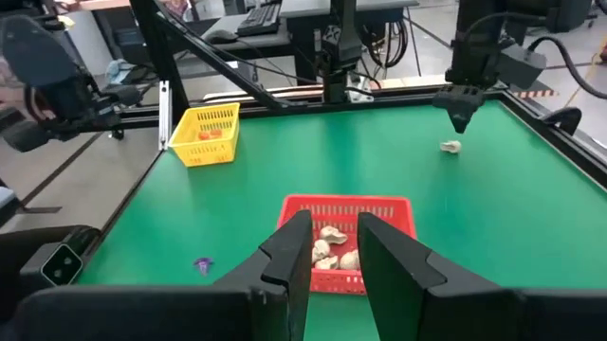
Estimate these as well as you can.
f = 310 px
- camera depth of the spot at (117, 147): 232.6 cm
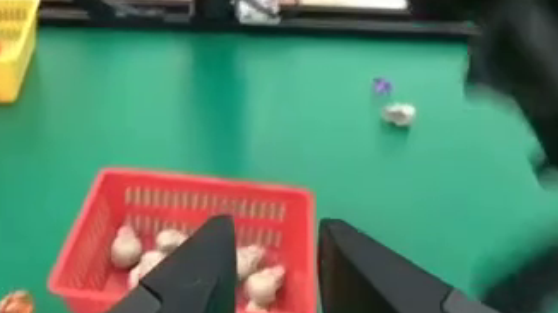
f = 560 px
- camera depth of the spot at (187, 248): 8.8 cm
